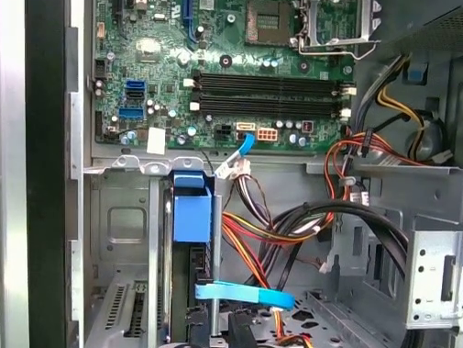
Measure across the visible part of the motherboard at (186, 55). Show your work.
True span ≈ 25.0 cm
Edges: (94, 52), (353, 63)
Apparent span = √((353 − 94)² + (63 − 52)²) = 259 px
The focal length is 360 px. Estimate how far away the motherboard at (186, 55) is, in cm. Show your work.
Distance from the camera = focal length × true span / apparent span = 360 × 25.0 / 259 = 34.7 cm
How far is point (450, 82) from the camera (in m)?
0.37
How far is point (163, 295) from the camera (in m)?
0.22
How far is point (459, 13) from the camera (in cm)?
24.6
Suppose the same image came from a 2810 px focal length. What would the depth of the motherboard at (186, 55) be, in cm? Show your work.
Distance from the camera = focal length × true span / apparent span = 2810 × 25.0 / 259 = 271.2 cm
